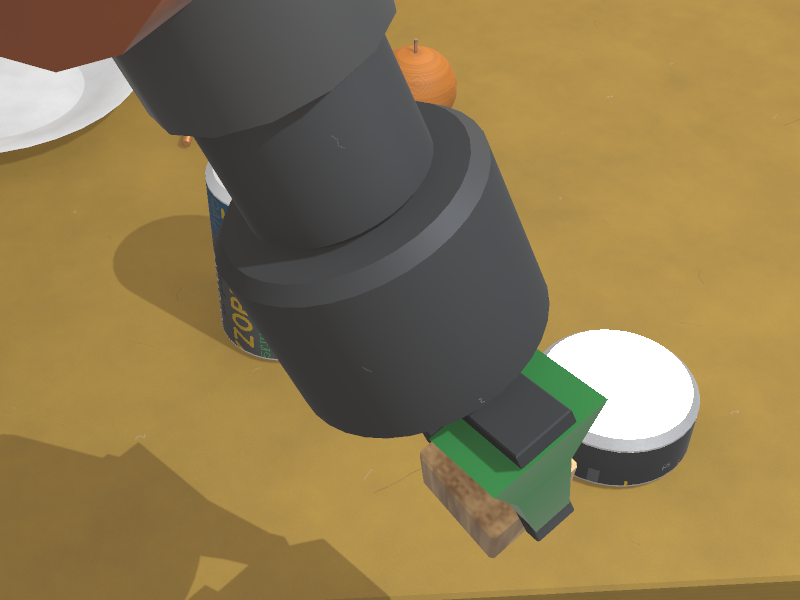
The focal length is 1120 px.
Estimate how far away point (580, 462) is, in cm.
55.6
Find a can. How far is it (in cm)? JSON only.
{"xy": [634, 407], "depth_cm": 55.8}
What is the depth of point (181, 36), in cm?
23.9
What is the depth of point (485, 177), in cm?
29.2
